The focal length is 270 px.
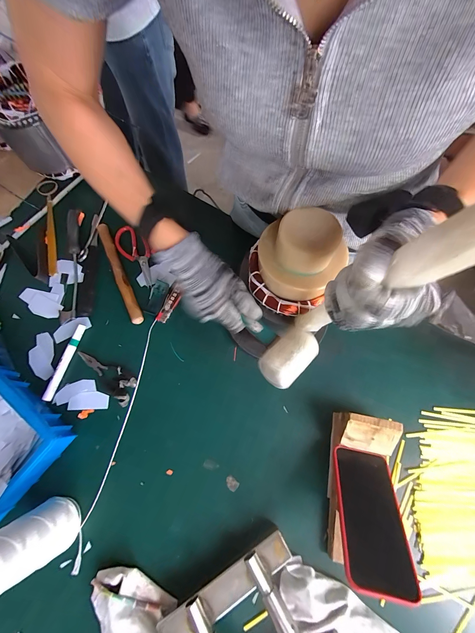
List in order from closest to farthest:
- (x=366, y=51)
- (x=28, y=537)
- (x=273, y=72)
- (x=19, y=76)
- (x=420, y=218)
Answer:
1. (x=366, y=51)
2. (x=273, y=72)
3. (x=420, y=218)
4. (x=28, y=537)
5. (x=19, y=76)

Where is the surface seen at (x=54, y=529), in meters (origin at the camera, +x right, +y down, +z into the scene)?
(-0.255, 0.297, 0.370)

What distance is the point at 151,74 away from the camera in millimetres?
765

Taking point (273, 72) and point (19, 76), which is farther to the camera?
point (19, 76)

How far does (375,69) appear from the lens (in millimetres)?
157

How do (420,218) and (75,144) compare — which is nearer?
(420,218)

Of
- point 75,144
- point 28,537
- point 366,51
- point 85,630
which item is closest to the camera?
point 366,51

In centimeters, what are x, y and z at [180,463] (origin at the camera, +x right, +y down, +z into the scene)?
(-9.4, 24.3, 43.8)

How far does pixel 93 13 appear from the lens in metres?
0.213

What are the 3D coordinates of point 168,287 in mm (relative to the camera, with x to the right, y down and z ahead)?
(-141, -60, 539)

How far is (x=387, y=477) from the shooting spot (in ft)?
1.280

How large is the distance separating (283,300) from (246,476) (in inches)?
11.59

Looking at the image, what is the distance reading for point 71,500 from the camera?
0.413 m

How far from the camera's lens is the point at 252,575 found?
36.2 centimetres

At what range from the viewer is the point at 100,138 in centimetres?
29.1

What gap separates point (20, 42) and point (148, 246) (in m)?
0.333

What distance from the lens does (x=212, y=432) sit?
45.3 cm

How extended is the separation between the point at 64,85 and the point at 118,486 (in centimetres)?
52.7

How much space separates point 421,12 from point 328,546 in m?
0.562

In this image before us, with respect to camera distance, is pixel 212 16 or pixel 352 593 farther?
pixel 352 593

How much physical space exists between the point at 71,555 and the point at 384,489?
0.468m

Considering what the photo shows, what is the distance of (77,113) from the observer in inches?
11.02

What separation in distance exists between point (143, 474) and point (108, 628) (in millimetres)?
175
